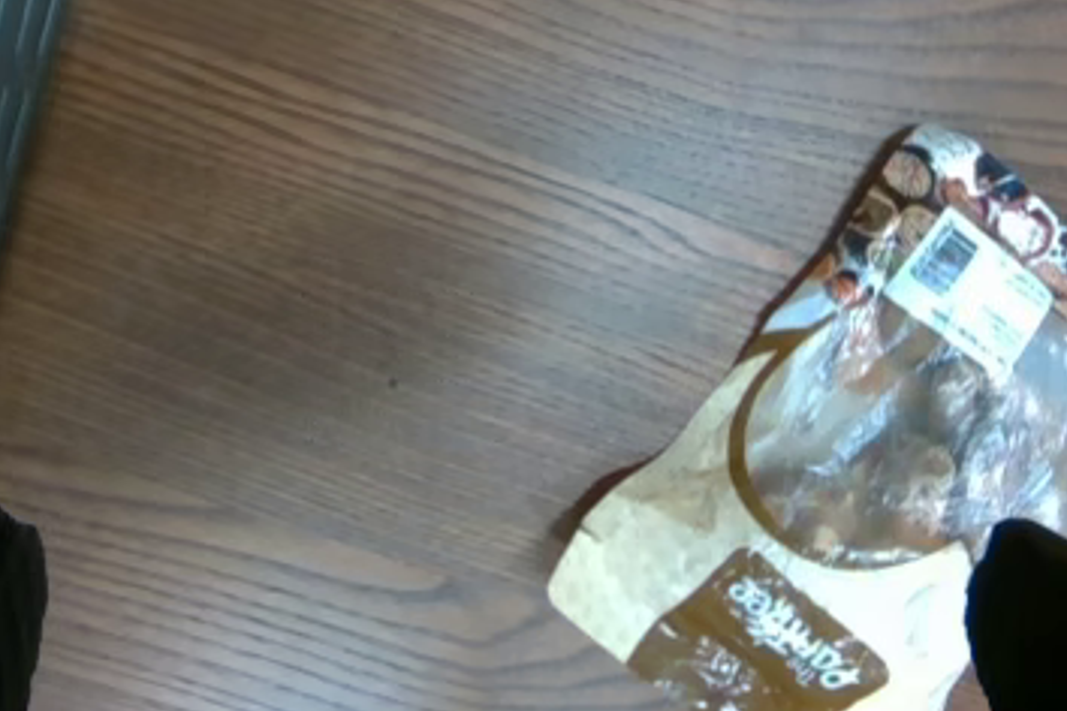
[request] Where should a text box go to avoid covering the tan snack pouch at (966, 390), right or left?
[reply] left
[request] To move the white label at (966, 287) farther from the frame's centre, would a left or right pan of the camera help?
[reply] left
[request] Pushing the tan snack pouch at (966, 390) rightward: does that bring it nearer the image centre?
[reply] no
